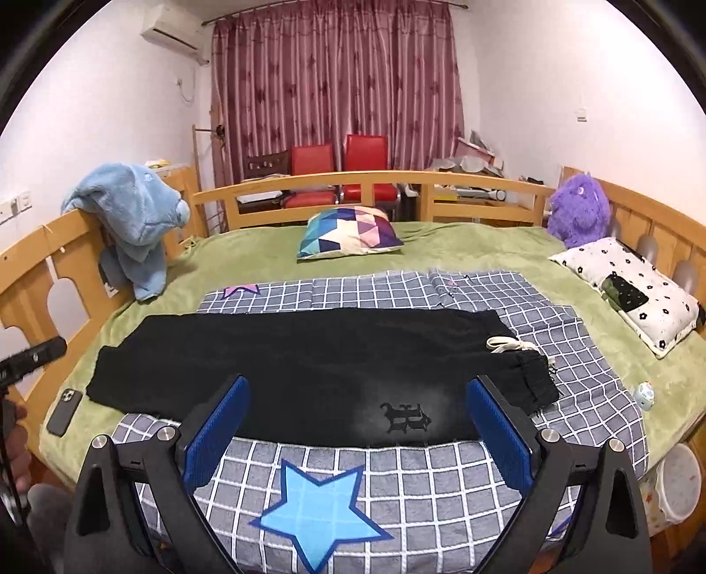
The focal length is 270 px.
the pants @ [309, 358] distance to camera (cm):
49.0
